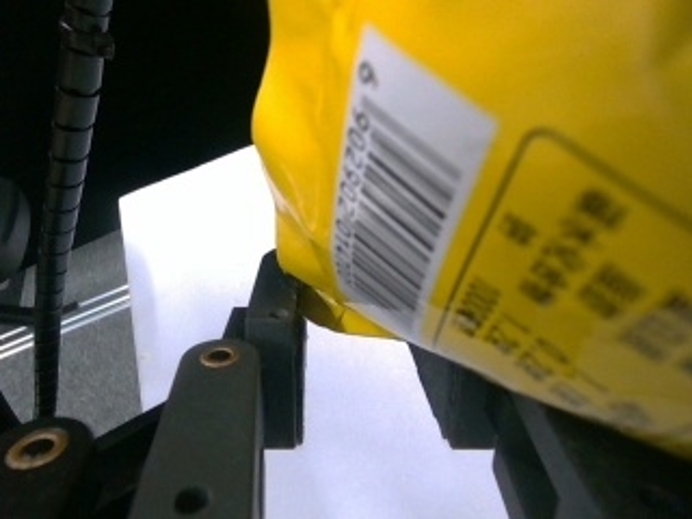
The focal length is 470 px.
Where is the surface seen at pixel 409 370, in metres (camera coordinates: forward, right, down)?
(0.226, 0.030, 0.053)

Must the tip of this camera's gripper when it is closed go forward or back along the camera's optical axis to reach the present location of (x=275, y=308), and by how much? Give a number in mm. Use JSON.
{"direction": "back", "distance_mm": 25}

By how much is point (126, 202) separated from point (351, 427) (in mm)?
244

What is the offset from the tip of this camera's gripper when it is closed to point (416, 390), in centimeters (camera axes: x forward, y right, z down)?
(10.7, 2.9, 5.4)

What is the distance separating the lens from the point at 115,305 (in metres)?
1.15

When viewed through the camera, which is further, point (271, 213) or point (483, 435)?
point (271, 213)

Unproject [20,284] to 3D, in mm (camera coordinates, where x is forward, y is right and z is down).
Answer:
(1223, -884, 67)

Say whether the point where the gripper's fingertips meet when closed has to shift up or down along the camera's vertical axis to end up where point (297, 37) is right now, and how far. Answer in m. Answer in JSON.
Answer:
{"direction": "up", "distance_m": 0.042}

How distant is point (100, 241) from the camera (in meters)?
1.31

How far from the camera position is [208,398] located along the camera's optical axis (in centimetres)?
6.5

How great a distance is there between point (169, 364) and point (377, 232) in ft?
0.69

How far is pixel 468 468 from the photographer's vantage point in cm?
19.4

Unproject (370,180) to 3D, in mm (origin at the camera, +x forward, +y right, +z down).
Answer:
(70, 4, -12)

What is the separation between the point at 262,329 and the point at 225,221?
0.24m

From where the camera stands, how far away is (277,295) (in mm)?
91

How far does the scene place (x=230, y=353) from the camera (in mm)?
76

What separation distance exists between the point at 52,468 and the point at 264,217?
26.1cm

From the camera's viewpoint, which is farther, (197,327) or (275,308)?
(197,327)

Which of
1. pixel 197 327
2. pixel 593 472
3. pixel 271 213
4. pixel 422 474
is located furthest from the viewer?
pixel 271 213

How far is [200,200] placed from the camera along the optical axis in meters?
0.33

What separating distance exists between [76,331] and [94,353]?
0.313 feet

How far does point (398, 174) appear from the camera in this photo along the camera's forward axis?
0.07 meters

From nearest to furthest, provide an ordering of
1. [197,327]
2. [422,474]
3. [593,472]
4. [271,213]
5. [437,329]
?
[593,472] → [437,329] → [422,474] → [197,327] → [271,213]

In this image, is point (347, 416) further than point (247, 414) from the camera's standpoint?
Yes

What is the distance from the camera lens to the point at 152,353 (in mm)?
256

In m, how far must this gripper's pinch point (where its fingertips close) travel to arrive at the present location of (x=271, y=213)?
0.21
